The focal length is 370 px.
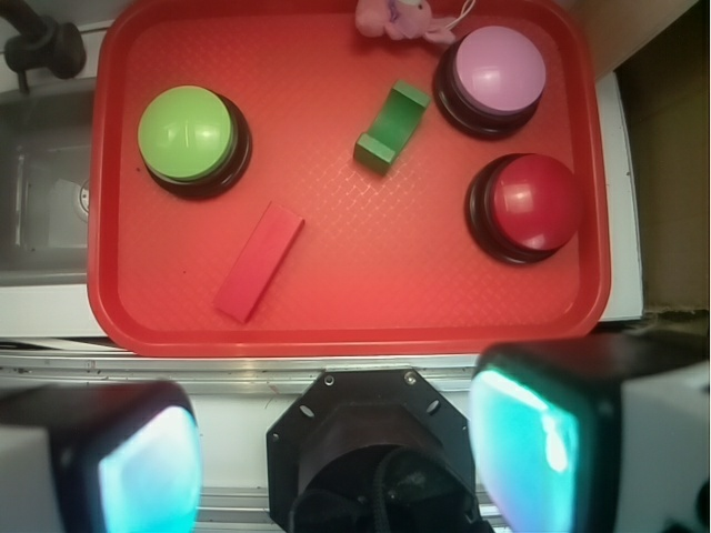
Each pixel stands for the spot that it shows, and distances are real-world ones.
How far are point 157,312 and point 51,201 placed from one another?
0.140m

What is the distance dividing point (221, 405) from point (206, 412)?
0.044ft

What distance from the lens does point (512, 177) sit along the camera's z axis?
0.854 feet

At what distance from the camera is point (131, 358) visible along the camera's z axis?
0.281 meters

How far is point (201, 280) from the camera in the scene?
0.283 metres

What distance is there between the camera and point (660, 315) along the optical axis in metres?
0.295

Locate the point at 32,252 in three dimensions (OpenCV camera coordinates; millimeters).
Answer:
(-258, -16, 292)

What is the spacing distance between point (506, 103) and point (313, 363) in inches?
9.52

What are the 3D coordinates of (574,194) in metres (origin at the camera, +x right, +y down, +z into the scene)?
(0.177, -0.057, 0.264)

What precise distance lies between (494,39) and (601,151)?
127mm

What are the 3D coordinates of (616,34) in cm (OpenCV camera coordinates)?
(21.9, -18.7, 25.9)

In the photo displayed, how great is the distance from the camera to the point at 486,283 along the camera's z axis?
289 millimetres

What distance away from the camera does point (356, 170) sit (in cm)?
28.9

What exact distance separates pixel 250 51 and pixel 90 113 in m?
0.145

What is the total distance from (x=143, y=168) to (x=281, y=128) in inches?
4.50

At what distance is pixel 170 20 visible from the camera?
288 mm

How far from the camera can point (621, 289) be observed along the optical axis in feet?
0.992

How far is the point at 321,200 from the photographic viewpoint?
0.288 metres
